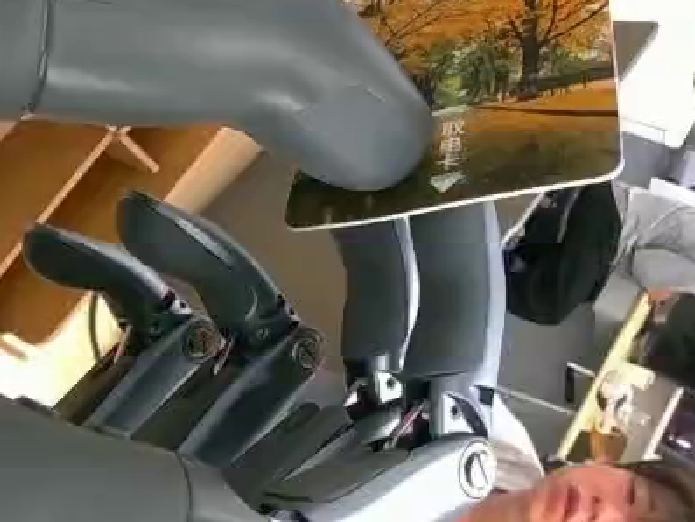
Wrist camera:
Can you see whether the spot at (631, 316) or the spot at (48, 146) is farther from the camera?
The spot at (631, 316).
The spot at (548, 417) and the spot at (631, 316): distance in meters?
Roughly 0.495 m.
If I'm looking through this camera, how far away is the spot at (83, 200) in meters?
Roughly 0.380 m.
